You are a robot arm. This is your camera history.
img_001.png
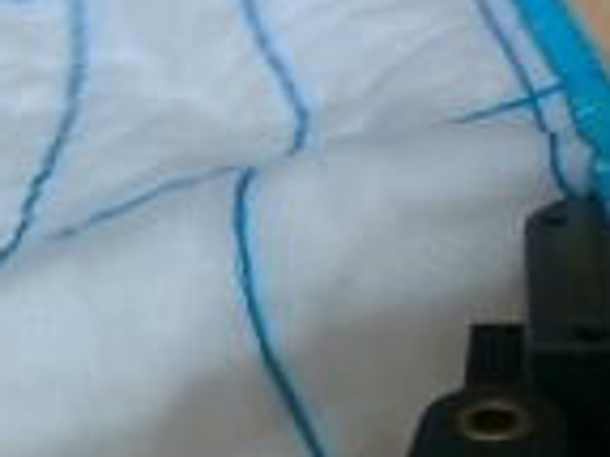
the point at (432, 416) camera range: 7.3 cm
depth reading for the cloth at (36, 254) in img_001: 18.0 cm
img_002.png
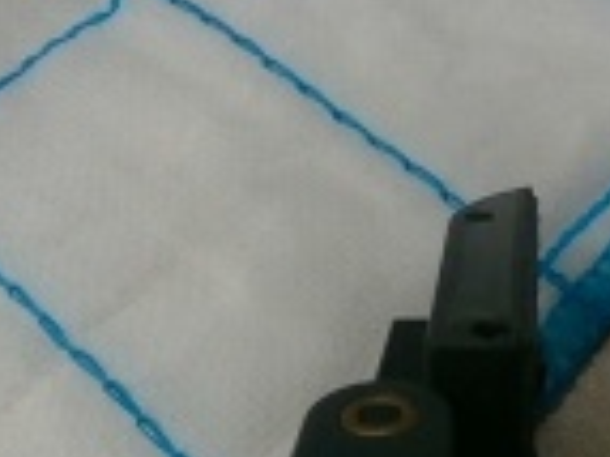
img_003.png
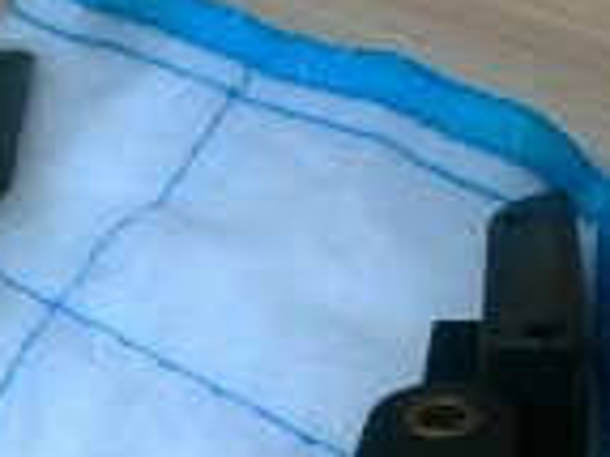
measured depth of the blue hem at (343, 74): 11.6 cm
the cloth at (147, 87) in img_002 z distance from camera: 14.6 cm
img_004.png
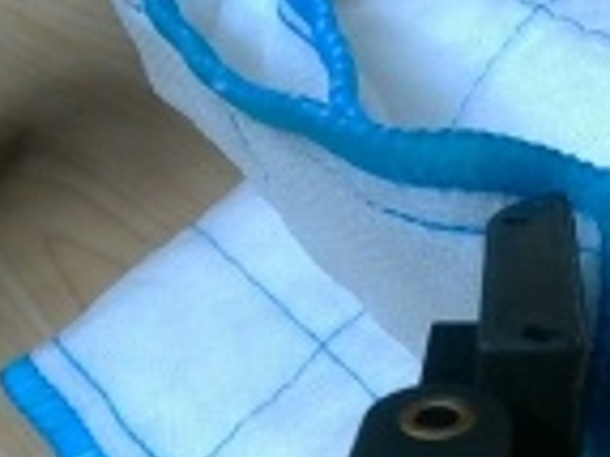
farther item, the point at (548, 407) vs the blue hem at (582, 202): the blue hem at (582, 202)
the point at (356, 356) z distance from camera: 15.8 cm
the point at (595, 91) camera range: 14.6 cm
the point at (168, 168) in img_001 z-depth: 18.9 cm
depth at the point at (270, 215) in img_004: 18.4 cm
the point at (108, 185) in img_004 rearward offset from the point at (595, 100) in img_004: 9.3 cm
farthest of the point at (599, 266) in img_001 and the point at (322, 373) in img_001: the point at (322, 373) in img_001
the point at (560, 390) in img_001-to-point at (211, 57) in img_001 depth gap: 12.4 cm
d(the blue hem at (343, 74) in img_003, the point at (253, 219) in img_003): 2.4 cm
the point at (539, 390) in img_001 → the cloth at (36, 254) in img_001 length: 12.2 cm
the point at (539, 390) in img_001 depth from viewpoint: 7.7 cm
